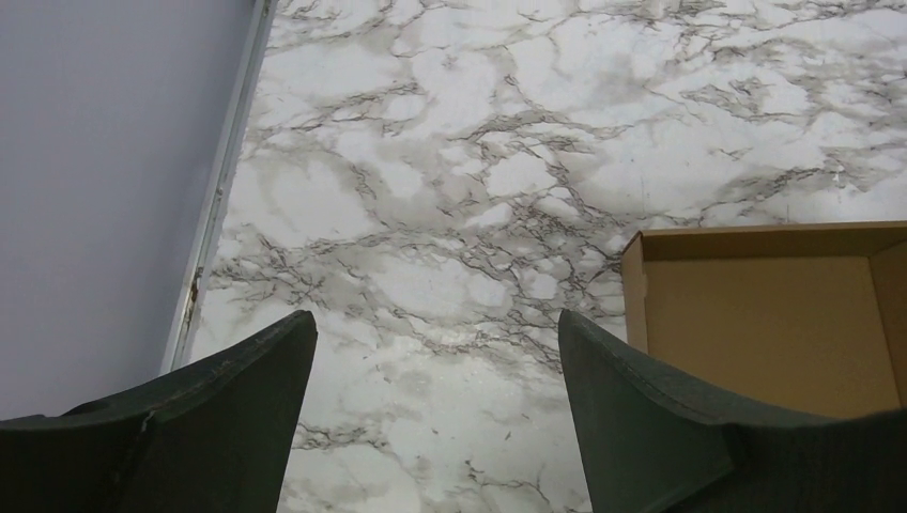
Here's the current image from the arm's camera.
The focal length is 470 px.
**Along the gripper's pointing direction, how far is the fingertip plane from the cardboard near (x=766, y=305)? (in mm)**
Approximately 113 millimeters.

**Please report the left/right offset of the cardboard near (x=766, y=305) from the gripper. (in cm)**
Best guess: 23.9 centimeters to the right.

